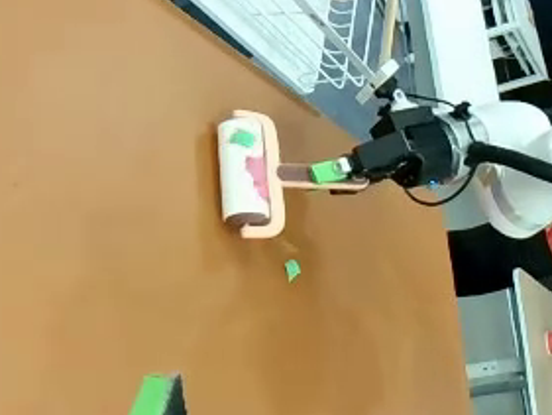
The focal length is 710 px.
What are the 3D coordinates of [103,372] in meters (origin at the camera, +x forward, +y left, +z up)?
(0.517, 0.132, -0.123)

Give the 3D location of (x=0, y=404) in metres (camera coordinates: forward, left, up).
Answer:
(0.431, 0.182, -0.127)

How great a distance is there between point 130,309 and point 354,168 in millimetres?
302

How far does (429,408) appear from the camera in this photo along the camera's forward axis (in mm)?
1010

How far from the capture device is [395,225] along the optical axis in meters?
1.067

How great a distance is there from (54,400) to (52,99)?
0.228 meters

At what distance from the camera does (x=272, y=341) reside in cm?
71.9

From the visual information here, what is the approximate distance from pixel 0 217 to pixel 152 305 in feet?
0.526

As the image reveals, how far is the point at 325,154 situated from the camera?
93.2 cm

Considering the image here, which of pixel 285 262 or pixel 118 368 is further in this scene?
pixel 285 262

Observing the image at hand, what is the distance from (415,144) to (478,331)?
102.8 cm

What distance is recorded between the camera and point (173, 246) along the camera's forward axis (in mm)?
627

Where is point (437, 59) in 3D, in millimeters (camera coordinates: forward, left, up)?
(1513, -349, 325)

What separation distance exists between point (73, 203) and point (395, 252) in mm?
609

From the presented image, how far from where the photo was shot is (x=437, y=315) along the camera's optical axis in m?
1.125

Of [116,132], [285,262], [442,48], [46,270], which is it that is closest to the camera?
[46,270]

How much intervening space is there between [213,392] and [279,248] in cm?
20.9

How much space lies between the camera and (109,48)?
2.011ft

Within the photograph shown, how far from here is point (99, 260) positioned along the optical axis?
0.544 m

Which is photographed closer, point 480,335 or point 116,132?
point 116,132

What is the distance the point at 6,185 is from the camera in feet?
1.589

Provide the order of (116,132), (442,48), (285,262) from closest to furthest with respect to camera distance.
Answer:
(116,132)
(285,262)
(442,48)
